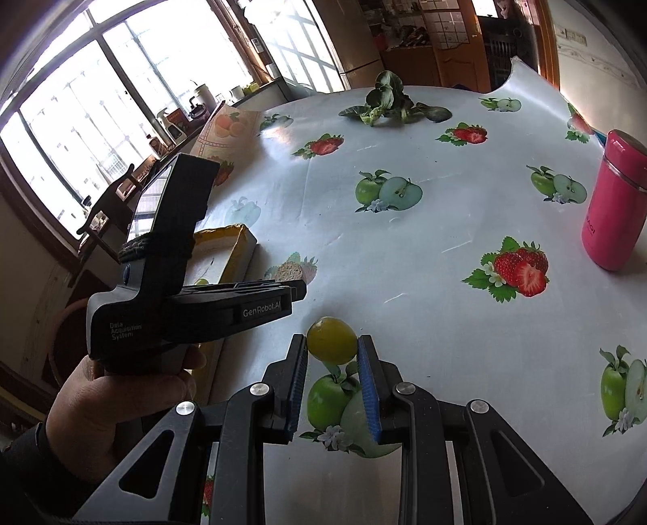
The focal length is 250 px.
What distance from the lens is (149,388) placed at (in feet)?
0.297

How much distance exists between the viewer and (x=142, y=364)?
0.089 m

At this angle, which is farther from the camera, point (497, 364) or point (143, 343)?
point (497, 364)

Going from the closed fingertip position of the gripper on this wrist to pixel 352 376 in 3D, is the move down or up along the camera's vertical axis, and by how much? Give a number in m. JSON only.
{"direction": "down", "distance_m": 0.046}

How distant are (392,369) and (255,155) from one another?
1.690ft

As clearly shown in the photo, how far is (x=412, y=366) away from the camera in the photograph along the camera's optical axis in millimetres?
183

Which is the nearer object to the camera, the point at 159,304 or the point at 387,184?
the point at 159,304

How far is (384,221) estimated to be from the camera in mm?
294

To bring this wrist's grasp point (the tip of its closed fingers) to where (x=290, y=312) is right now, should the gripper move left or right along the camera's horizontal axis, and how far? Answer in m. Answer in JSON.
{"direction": "left", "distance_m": 0.025}

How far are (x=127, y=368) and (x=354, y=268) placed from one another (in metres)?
0.229

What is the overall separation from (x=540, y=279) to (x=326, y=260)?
0.234 metres

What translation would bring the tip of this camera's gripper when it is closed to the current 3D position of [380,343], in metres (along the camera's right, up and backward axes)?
(0.042, -0.020, -0.077)

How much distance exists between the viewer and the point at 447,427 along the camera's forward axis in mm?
63

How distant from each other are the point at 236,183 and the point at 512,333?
0.511 m

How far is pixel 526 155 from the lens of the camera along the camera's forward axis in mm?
252

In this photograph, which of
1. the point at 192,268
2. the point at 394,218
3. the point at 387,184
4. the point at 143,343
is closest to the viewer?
the point at 143,343

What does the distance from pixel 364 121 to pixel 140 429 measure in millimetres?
513

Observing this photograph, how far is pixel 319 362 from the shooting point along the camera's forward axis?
21.6cm

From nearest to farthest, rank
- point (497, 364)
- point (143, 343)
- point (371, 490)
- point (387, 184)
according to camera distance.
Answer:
point (143, 343), point (371, 490), point (497, 364), point (387, 184)

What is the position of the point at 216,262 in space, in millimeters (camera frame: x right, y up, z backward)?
(-182, 25, -372)

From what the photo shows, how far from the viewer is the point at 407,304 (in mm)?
219

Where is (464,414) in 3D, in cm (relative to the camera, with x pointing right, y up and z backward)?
(4.5, -4.6, -6.6)

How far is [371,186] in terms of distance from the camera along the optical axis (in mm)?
325

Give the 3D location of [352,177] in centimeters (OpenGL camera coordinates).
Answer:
(3.3, 14.8, -34.6)

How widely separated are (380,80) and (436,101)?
0.120 meters

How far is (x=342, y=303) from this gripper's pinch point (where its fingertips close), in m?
0.120

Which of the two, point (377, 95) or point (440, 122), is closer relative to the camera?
point (440, 122)
